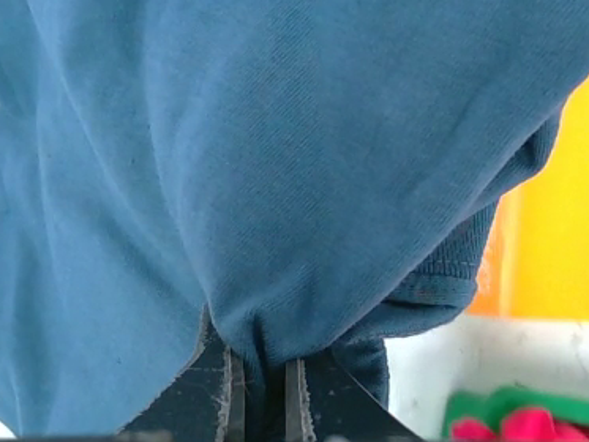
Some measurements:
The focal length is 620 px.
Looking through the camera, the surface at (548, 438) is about 28 centimetres away.
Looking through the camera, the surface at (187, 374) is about 10 centimetres away.
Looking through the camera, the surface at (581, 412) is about 30 centimetres away.
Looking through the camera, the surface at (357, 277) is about 11 centimetres away.
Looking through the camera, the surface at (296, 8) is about 12 centimetres away.
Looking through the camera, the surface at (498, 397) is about 30 centimetres away.
